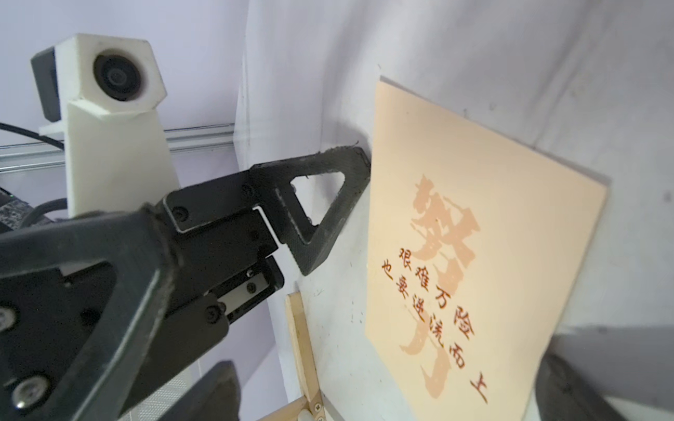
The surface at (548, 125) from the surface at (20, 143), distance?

749 millimeters

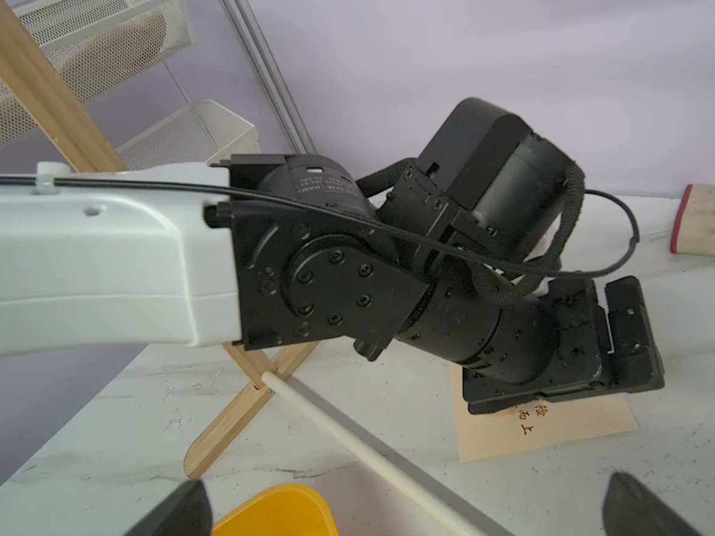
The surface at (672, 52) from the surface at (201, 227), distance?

479 millimeters

